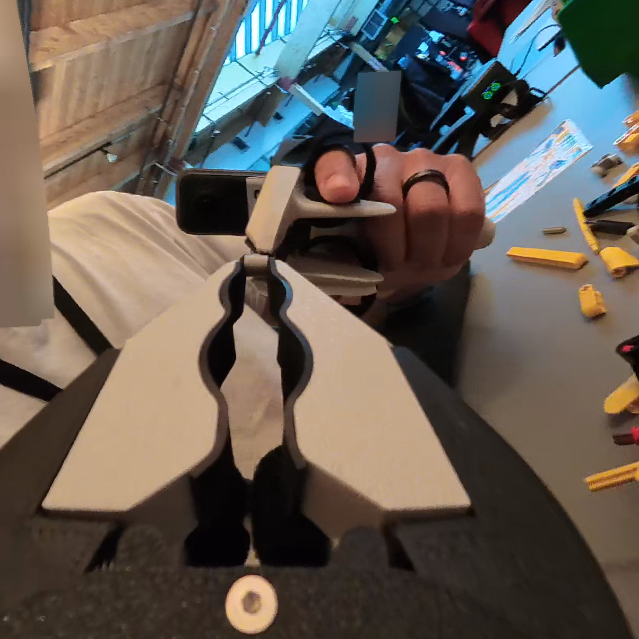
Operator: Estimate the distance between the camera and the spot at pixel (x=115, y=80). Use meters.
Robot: 4.279 m.
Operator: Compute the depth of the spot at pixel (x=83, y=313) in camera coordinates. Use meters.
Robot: 0.317 m.
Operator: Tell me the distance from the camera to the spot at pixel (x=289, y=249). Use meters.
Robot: 0.220 m.
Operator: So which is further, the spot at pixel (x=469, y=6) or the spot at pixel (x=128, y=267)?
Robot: The spot at pixel (x=469, y=6).
